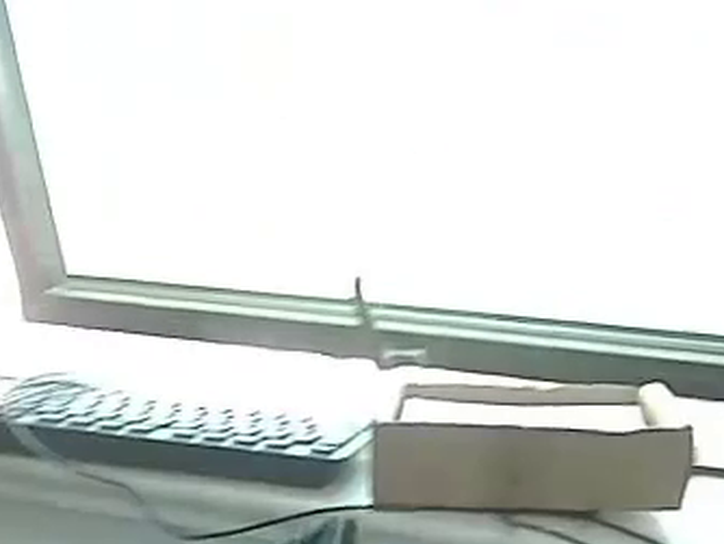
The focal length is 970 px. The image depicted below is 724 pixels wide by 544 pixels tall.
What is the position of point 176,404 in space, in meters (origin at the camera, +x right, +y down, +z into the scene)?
(-0.121, 0.087, 0.648)

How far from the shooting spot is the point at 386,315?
2.568 ft

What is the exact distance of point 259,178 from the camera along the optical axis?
83.3 centimetres

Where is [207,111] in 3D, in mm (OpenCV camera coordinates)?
(-128, -132, 843)

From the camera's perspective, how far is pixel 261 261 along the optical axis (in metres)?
0.845

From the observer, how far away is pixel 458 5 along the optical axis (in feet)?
2.419

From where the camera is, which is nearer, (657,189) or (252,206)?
(657,189)

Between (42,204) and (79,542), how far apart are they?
39.7 cm

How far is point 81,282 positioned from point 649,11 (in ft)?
1.770

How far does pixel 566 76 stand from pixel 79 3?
1.398ft

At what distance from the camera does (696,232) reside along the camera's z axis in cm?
69.1

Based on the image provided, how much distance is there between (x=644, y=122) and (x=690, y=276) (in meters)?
0.115

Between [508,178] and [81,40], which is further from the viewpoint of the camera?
[81,40]

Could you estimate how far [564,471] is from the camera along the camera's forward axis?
1.624 ft

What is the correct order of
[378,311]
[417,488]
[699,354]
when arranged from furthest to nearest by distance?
[378,311]
[699,354]
[417,488]

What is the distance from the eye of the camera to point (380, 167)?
0.785 meters

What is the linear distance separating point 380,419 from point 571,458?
10.1 cm

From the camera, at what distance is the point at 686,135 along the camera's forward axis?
2.246ft

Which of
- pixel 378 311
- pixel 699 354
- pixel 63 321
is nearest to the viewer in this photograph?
pixel 699 354

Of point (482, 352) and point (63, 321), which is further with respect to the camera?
point (63, 321)

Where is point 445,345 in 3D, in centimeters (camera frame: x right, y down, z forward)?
(6.5, 5.7, 75.5)

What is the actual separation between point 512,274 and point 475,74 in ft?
0.497

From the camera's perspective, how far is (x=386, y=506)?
510mm
